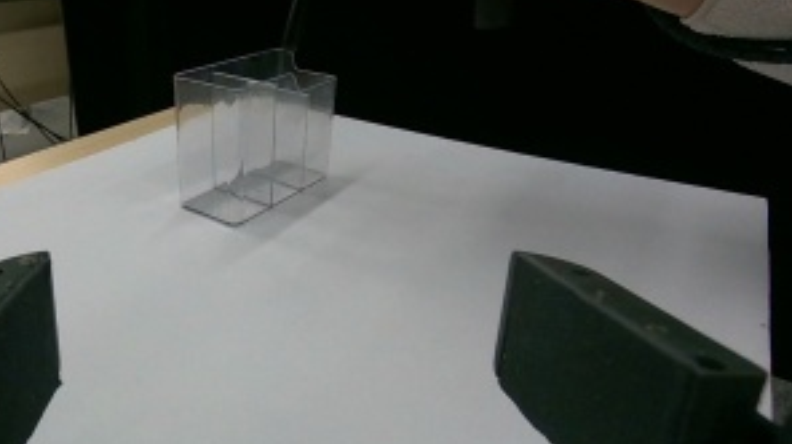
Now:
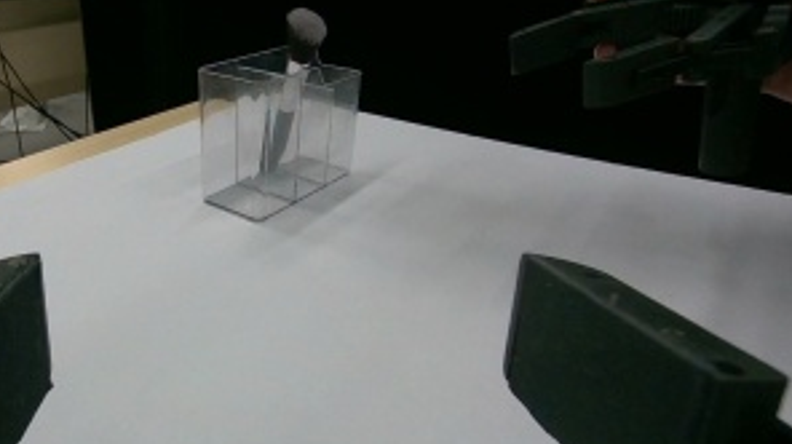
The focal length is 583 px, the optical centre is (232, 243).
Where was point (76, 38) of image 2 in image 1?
[58, 42]
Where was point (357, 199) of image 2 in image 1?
[333, 203]
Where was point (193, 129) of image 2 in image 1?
[172, 134]
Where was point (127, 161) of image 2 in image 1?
[105, 167]
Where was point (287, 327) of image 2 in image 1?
[261, 331]
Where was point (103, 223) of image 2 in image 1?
[80, 229]
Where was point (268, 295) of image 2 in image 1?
[243, 299]
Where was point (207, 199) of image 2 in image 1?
[184, 204]
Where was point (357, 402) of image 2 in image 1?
[328, 404]
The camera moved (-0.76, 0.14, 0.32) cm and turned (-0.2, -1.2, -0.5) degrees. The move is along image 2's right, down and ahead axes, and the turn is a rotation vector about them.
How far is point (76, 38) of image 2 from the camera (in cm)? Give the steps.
Match in image 1: (58, 42)
Lens distortion: small
Without the rotation = (58, 42) rotated by (0.2, 1.2, 0.5) degrees = (73, 39)
Parallax in x = 73 − 76 = -3 px, too small to triangulate
Estimated depth ≈ 181.0 cm
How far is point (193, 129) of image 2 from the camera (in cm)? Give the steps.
Match in image 1: (172, 134)
Lens distortion: small
Without the rotation = (172, 134) rotated by (0.2, 1.2, 0.5) degrees = (185, 132)
Parallax in x = 185 − 193 = -8 px, too small to triangulate
Estimated depth ≈ 59.9 cm
